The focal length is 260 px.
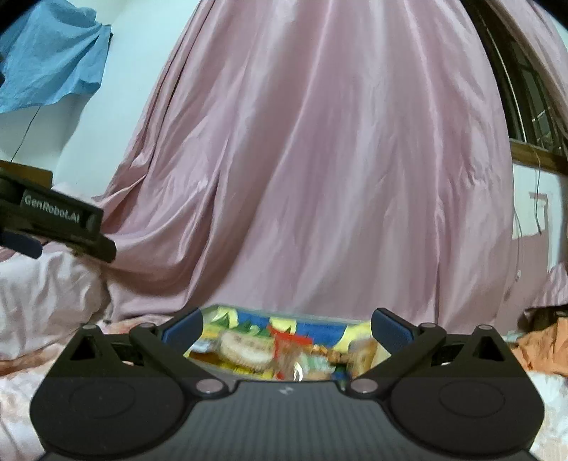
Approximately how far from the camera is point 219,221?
0.556 meters

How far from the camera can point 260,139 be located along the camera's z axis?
0.592 metres

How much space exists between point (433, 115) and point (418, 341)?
75.2 centimetres

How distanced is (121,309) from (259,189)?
0.434m

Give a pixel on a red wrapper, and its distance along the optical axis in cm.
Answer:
[287,340], 38.0 cm

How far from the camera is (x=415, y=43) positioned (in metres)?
0.576

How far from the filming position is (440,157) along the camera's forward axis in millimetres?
596

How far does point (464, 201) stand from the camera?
520 millimetres

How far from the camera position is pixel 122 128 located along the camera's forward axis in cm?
88.8

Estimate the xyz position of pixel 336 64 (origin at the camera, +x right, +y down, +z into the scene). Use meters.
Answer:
(0.131, -0.489, 0.576)

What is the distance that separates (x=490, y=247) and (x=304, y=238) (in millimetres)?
454

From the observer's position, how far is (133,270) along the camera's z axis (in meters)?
0.481

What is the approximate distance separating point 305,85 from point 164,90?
1.314 ft

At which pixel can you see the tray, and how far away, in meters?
[248, 314], 0.519 meters

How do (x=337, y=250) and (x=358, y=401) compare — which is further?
(x=337, y=250)

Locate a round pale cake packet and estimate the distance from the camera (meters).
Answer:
(245,348), 0.306 meters

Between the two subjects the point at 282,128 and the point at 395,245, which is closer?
the point at 395,245

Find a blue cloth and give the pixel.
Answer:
(53, 60)

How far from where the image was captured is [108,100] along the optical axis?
0.931m

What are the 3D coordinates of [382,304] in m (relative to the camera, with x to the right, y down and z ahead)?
(0.225, 0.139, 0.586)
